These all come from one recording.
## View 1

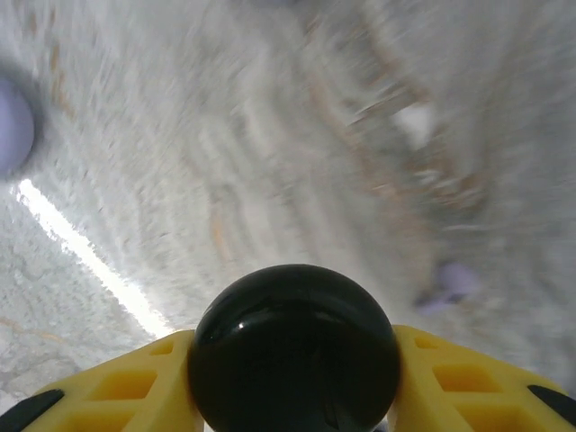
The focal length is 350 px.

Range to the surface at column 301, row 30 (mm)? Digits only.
165
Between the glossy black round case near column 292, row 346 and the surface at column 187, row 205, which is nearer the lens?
glossy black round case near column 292, row 346
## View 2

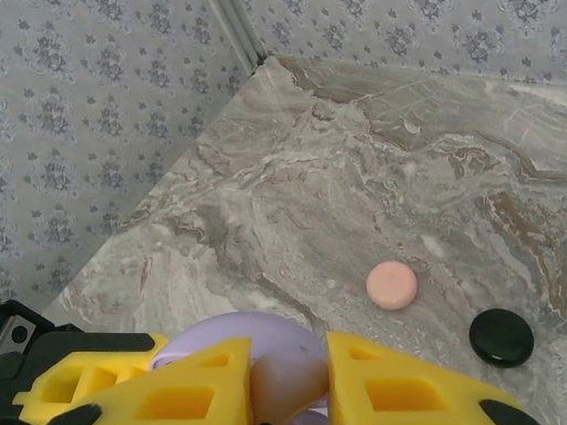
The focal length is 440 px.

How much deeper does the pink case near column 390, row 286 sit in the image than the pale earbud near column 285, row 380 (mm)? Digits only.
337
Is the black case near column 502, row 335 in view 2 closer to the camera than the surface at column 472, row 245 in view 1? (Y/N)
N
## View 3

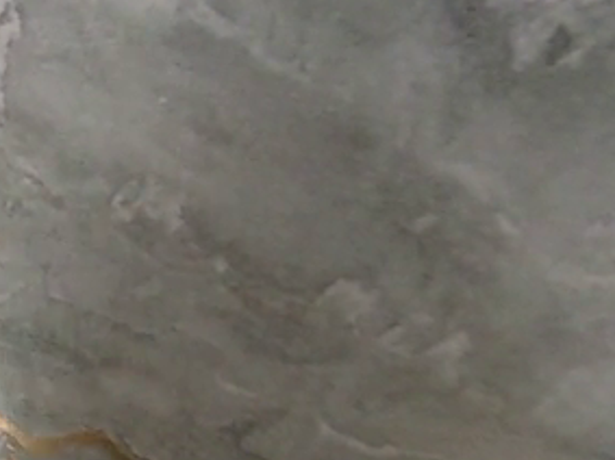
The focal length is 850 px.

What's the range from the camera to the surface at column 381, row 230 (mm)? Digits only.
87
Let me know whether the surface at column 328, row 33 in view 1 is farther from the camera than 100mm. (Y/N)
Y
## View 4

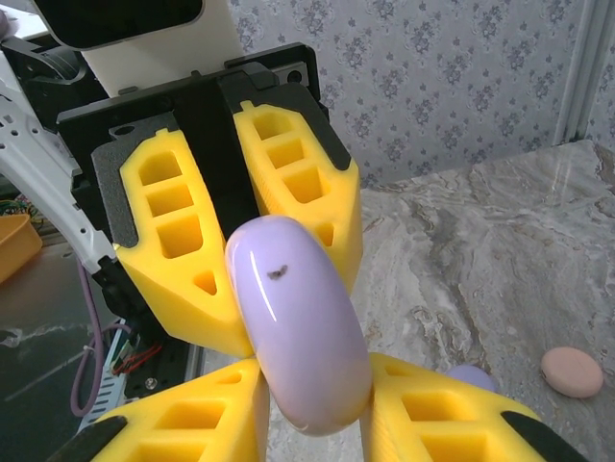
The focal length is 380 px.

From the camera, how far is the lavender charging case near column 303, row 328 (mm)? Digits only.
64
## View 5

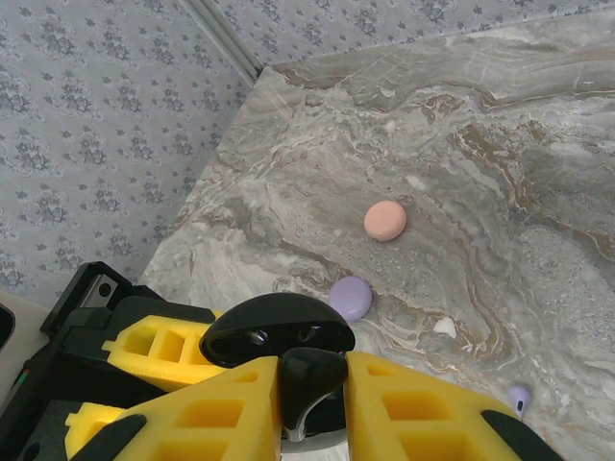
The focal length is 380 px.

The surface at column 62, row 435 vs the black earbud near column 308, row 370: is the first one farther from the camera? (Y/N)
Y
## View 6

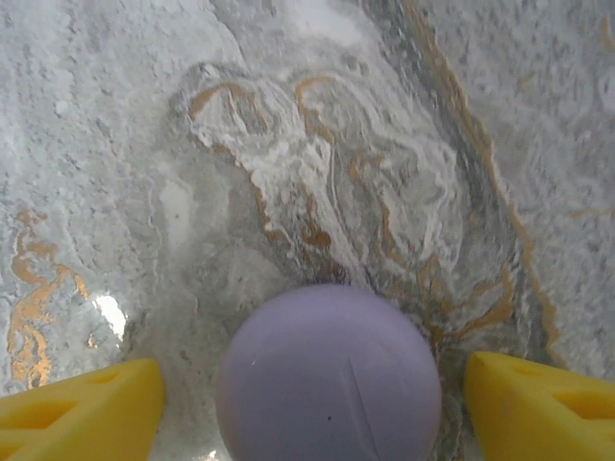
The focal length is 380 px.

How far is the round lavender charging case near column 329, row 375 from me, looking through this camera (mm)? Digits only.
73
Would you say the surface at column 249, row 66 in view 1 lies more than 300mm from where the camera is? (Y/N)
N
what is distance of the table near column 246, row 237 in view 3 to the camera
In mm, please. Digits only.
87
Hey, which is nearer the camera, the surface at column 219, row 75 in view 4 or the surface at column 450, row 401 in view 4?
surface at column 450, row 401 in view 4
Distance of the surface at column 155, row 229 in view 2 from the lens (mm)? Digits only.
632
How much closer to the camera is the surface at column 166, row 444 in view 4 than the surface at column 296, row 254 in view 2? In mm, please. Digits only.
455
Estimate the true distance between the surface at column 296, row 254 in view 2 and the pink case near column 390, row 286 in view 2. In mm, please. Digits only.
126
